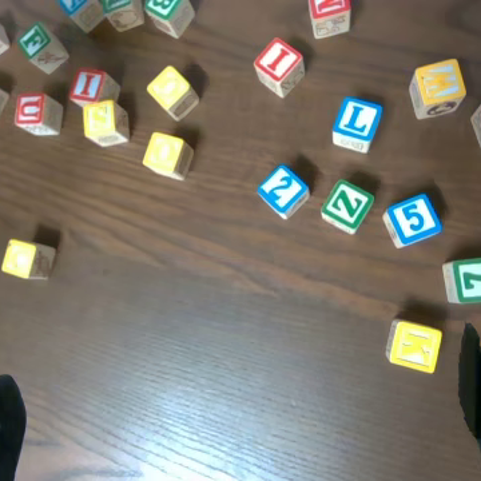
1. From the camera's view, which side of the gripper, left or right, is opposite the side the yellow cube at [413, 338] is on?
Left
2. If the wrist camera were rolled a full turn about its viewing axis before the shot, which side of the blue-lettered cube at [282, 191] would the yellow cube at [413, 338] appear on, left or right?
Right
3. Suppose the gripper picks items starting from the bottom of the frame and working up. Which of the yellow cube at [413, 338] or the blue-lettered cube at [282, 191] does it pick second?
The blue-lettered cube
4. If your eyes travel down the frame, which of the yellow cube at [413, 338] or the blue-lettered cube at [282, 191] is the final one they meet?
The yellow cube
